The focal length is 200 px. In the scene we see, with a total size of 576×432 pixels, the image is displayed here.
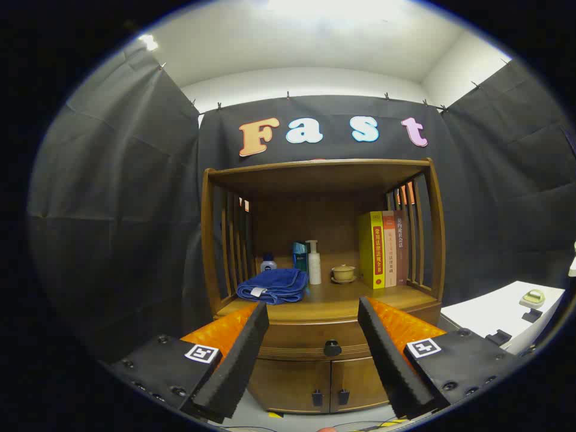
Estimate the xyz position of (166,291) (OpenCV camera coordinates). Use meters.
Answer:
(-0.577, 0.383, 0.717)

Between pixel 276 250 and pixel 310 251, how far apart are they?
0.448ft

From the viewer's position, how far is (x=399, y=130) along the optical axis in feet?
3.620

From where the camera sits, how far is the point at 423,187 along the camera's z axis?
93.6cm

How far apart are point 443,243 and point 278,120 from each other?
1.270 metres

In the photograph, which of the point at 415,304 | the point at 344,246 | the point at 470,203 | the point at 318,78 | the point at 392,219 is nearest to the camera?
the point at 415,304

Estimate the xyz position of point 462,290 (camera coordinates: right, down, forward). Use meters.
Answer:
(1.193, 0.584, 0.850)

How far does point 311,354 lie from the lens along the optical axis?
340 mm

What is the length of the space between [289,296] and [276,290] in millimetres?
40

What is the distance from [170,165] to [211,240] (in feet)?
2.591

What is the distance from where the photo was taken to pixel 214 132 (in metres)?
1.244

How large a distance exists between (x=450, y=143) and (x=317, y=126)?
1.082m

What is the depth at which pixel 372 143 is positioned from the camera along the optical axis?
110.1 centimetres

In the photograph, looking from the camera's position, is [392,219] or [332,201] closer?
[392,219]

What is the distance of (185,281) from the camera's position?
2.850 ft

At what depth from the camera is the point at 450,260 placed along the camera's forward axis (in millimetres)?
912

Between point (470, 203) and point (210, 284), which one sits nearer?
point (210, 284)

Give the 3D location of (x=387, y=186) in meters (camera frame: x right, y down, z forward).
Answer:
(0.351, -0.124, 0.632)

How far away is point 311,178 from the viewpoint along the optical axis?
0.533 m

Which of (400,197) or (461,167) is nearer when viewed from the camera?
(400,197)

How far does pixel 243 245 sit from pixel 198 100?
1.665 m

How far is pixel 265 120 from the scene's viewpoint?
1.214 metres

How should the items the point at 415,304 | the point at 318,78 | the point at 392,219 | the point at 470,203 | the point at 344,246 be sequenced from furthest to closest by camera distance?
the point at 318,78
the point at 470,203
the point at 344,246
the point at 392,219
the point at 415,304
